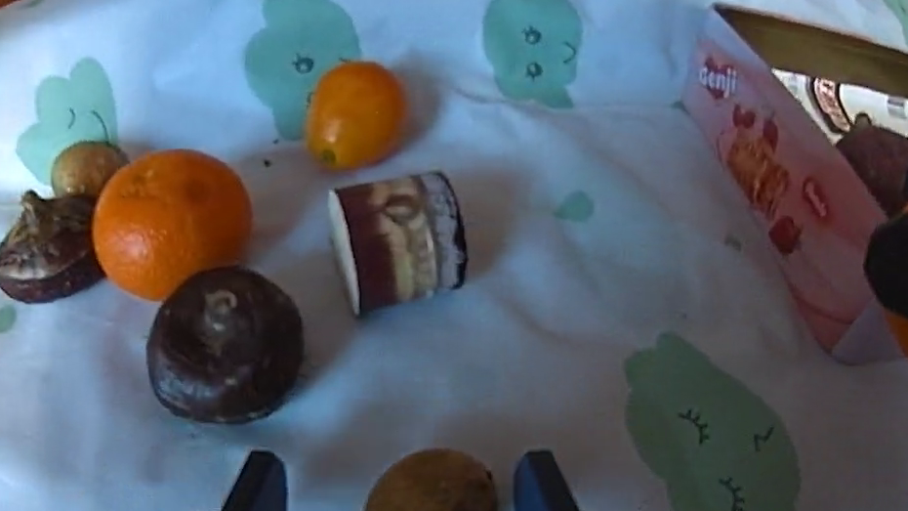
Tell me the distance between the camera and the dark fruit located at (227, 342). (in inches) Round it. About 5 inches.
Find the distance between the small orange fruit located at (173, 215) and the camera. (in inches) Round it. Its depth is about 6 inches.
